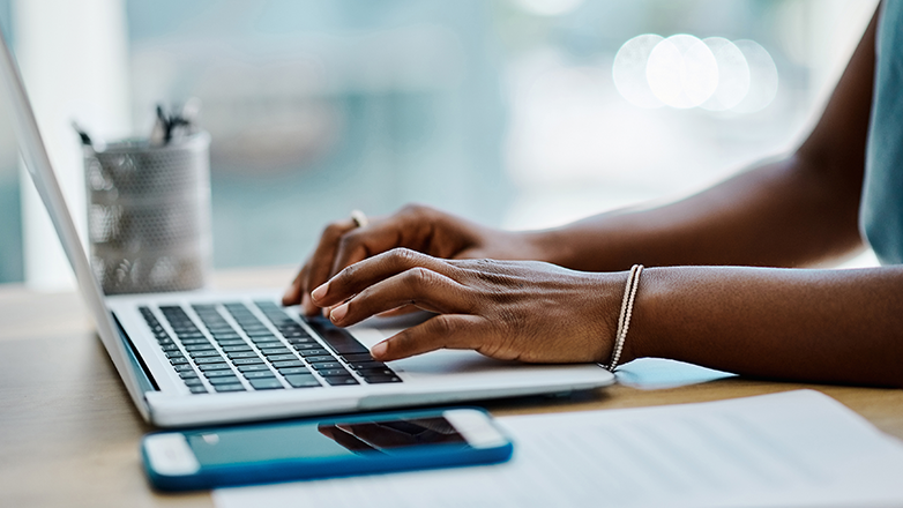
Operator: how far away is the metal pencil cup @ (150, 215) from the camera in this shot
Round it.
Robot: Around 84 cm.
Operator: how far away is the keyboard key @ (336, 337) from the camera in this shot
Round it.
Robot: Around 67 cm.
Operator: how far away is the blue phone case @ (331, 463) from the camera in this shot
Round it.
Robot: Around 50 cm.
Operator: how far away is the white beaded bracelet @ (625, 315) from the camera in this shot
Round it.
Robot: Around 62 cm.
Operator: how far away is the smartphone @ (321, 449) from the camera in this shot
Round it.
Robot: Around 51 cm.
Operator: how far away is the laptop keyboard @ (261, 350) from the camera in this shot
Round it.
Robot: Around 64 cm.
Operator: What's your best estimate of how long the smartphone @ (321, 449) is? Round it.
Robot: Around 14 cm.
